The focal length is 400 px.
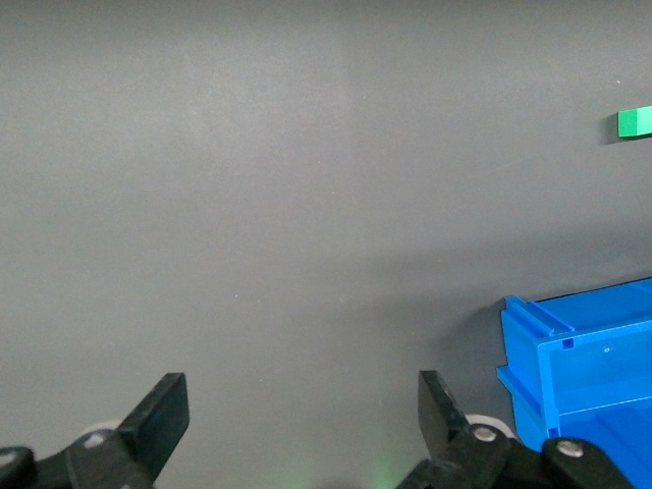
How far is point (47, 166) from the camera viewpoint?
0.552 meters

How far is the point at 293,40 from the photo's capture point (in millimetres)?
520

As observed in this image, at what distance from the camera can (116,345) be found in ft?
2.011

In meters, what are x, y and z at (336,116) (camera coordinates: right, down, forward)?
(0.010, -0.182, 0.541)

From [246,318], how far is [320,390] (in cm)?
16.8

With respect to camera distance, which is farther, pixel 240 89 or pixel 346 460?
pixel 346 460

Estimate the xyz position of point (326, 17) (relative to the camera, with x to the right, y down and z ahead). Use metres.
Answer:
(-0.003, -0.303, 0.514)

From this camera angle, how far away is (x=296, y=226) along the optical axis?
22.60 inches

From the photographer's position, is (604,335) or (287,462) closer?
(604,335)

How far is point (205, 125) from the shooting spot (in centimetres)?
54.2

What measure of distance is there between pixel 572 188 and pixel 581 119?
3.76 inches

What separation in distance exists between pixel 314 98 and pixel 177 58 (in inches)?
7.44

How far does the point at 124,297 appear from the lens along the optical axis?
0.596m

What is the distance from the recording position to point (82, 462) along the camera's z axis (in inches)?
3.89

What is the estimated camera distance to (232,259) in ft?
1.915

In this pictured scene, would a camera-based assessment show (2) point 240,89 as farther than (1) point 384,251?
No

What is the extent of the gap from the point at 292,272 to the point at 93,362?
351 millimetres

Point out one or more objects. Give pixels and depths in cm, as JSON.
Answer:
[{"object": "green cube", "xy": [636, 123], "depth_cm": 52.2}, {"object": "blue bin", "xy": [571, 368], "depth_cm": 62.2}]
